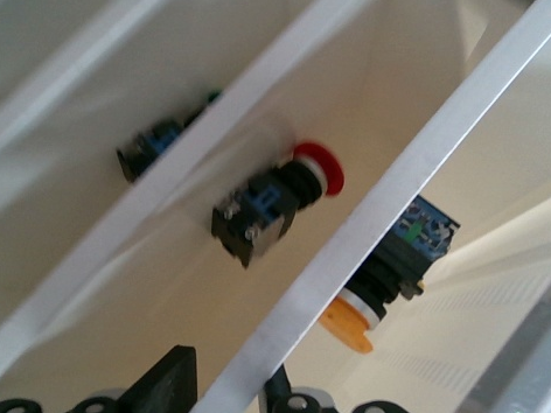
Checking: how far is the point at column 341, row 235 from my camera right now? Tell me briefly.
Roughly 14.9 cm.

What distance is the red-capped button @ column 316, row 170 from the camera at? Tell me briefly.
The red-capped button @ column 316, row 170 sits about 26.4 cm away.

Which is nearer in depth, the point at column 61, row 348 or the point at column 271, row 371? Tell me briefly.
The point at column 271, row 371 is in front.

